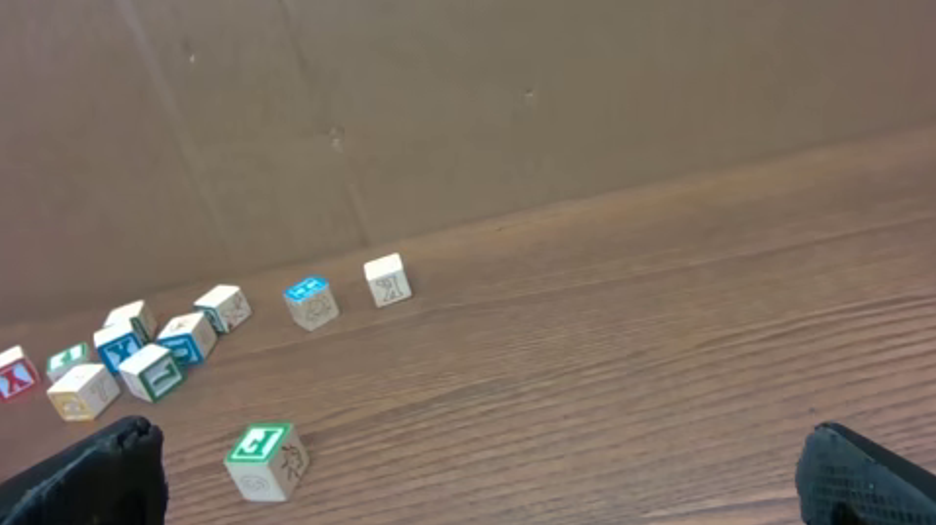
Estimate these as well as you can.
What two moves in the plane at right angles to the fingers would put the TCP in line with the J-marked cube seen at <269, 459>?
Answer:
Along its own axes, the gripper should go toward the J-marked cube seen at <269, 459> by 12.5 cm to the left and 19.1 cm down.
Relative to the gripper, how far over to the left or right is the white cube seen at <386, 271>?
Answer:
To line the gripper up with the white cube seen at <386, 271>, it needs to move 9.1 cm to the left.
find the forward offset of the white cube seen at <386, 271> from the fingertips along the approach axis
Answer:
To be level with the white cube seen at <386, 271>, the gripper must still advance 38.0 cm.
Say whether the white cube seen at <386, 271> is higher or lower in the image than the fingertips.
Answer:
The white cube seen at <386, 271> is higher in the image.
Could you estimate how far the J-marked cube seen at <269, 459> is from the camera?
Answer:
The photo places the J-marked cube seen at <269, 459> at a depth of 34.6 cm.
